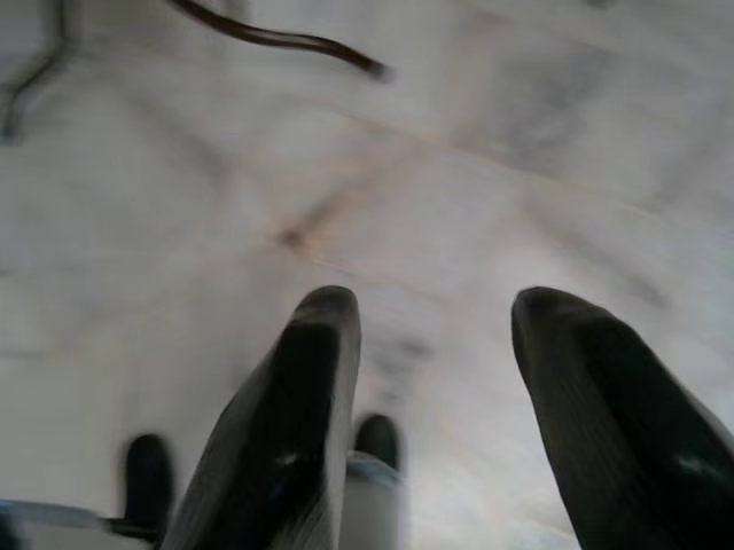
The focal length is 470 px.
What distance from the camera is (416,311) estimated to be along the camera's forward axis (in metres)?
0.674

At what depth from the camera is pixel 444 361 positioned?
64.8 centimetres

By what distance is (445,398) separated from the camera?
2.074 feet

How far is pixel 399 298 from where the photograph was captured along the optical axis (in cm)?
68.1

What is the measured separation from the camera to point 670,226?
726mm

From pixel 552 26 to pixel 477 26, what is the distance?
0.129 meters

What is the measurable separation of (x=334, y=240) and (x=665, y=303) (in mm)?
513

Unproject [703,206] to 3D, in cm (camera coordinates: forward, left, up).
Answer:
(73.2, -54.3, 10.1)

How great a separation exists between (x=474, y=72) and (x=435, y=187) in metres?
0.222

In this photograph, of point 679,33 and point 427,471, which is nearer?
point 427,471

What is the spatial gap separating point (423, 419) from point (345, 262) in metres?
0.256

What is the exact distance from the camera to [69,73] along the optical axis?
841mm

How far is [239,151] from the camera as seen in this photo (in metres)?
0.795

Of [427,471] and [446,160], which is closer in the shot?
[427,471]

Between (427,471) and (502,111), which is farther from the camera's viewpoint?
(502,111)

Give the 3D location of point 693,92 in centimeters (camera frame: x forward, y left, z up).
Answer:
(76.3, -54.8, 29.8)

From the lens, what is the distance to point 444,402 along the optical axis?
63.1 cm

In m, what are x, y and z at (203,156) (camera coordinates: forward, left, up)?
(0.800, 0.284, 0.198)

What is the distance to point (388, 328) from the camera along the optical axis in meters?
0.667

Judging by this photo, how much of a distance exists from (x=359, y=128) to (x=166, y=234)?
0.377 m

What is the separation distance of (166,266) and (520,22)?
2.447 ft
